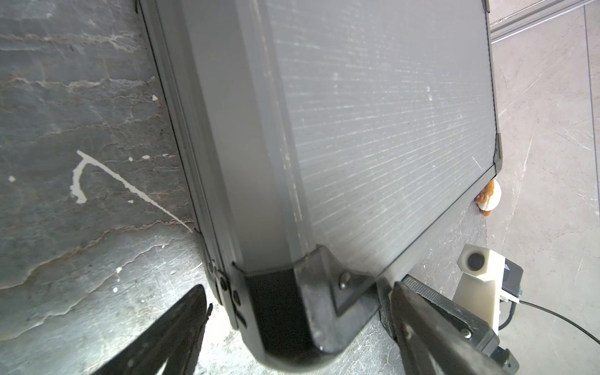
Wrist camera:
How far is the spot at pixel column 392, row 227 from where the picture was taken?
10.0 centimetres

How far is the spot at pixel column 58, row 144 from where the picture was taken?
10.5 centimetres

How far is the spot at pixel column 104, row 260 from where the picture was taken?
11.3 centimetres

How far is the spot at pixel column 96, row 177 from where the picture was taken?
11.3 centimetres

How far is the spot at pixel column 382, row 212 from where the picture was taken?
9.5 centimetres

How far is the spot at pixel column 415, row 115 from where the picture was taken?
11.7 centimetres

